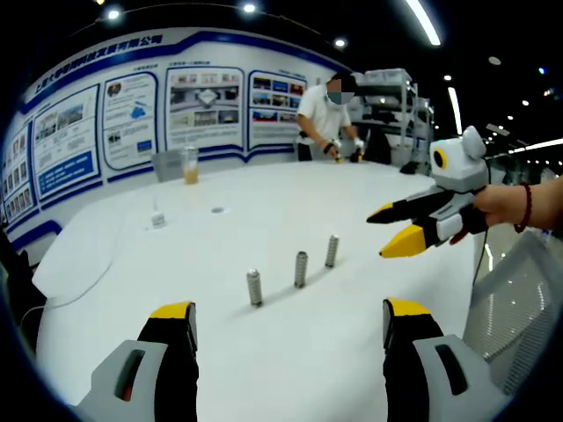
Input: Determine whether the surface at (223,71) is positioned farther from the camera than the surface at (301,261). (Y/N)
Output: Y
Input: In this image, is the surface at (279,215) over 0.2 meters away from the camera? (Y/N)
Output: Y
Input: is the surface at (154,216) closer than 0.2 meters to the camera
(Y/N)
Output: N
Input: is the surface at (288,338) further away than 0.1 meters from cam
(Y/N)
Output: Y
